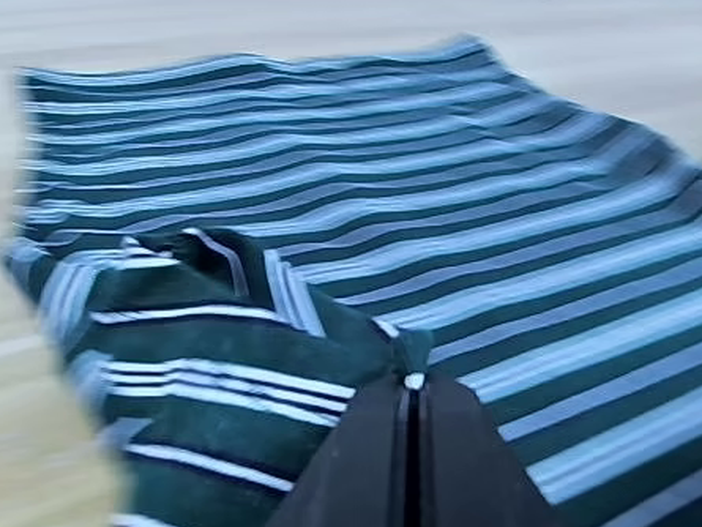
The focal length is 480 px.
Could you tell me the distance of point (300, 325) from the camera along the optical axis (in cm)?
14.4

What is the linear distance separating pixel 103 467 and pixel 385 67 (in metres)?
0.277

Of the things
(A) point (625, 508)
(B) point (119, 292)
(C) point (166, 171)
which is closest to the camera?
(A) point (625, 508)

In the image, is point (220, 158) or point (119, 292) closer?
point (119, 292)

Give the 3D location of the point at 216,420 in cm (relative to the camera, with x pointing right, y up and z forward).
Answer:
(-3.4, -4.0, 12.2)

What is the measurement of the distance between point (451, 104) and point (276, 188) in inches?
5.16

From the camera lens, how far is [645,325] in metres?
0.158

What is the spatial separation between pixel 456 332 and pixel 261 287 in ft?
0.214

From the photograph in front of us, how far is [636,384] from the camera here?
0.139 m

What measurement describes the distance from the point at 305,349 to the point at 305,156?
125 mm

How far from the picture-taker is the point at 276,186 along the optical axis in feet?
0.708

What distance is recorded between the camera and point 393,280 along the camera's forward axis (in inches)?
6.72

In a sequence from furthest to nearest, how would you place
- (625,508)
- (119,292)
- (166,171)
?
(166,171) → (119,292) → (625,508)

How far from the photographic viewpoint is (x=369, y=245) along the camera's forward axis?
0.186m

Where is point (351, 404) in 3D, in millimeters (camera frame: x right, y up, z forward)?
(0, -24, 80)

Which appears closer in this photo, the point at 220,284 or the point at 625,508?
the point at 625,508

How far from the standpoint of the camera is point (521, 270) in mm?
179

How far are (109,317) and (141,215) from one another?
5.9 cm

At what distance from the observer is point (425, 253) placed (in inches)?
7.25

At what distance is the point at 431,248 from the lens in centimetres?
18.6

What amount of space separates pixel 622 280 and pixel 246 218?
147mm

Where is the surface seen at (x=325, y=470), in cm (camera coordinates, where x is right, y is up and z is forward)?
(-0.4, -2.9, 6.5)

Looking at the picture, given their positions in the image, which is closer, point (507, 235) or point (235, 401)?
point (235, 401)
